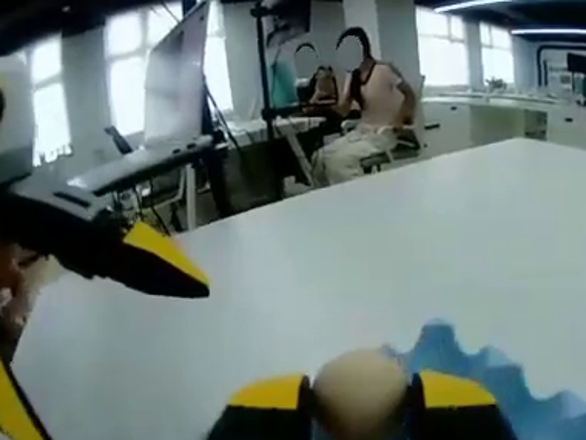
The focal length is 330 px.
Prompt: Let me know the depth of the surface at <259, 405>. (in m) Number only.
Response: 0.08

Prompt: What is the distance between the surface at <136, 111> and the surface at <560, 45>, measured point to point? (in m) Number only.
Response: 7.17

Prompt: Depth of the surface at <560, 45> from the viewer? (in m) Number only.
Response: 3.84

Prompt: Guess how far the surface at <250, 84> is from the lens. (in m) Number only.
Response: 4.21

